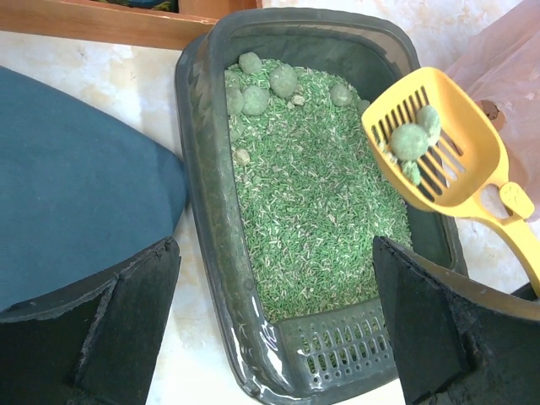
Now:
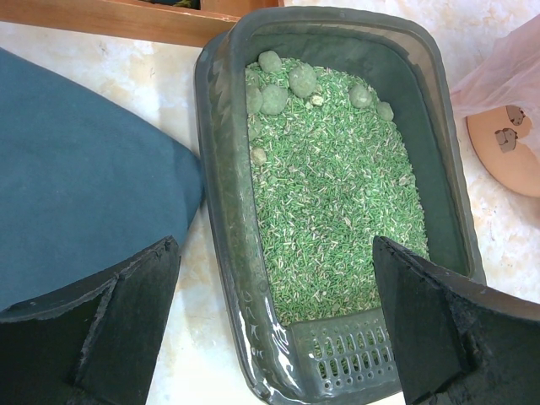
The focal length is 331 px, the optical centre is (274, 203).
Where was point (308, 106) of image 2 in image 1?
[290, 106]
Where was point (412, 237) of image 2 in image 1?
[396, 231]
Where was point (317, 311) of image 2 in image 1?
[305, 308]
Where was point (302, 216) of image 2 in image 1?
[287, 214]
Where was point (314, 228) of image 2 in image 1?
[299, 226]
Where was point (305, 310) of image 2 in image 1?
[293, 308]
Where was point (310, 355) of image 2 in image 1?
[299, 351]
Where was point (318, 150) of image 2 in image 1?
[301, 149]
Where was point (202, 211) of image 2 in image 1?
[187, 213]
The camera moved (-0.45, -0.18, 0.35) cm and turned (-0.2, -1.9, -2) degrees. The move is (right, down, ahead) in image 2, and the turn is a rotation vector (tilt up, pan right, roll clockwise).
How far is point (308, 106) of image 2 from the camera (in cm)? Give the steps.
Match in image 1: (290, 106)
Lens distortion: small
With the camera's turn undone = (290, 106) rotated by (0.2, 1.9, 2) degrees = (304, 105)
Parallax in x = 304 − 308 = -4 px, too small to triangulate
Depth ≈ 37.4 cm
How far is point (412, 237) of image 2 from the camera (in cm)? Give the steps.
Match in image 1: (396, 231)
Lens distortion: small
With the camera's turn undone = (396, 231) rotated by (0.2, 1.9, 2) degrees = (408, 235)
Parallax in x = 408 − 412 = -4 px, too small to triangulate
Depth ≈ 36.6 cm
